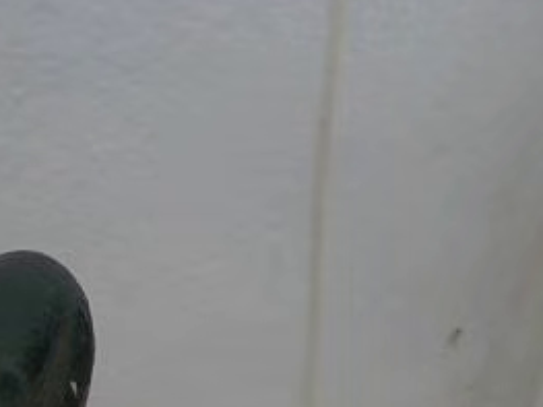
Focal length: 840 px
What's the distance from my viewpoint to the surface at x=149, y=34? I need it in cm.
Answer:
34.7
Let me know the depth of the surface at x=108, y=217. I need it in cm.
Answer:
37.8
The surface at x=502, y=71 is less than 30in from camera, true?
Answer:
yes
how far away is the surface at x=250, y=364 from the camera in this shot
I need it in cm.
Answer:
48.0
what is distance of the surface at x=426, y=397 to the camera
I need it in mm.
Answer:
606
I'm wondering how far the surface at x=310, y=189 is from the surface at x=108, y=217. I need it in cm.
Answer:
11.2
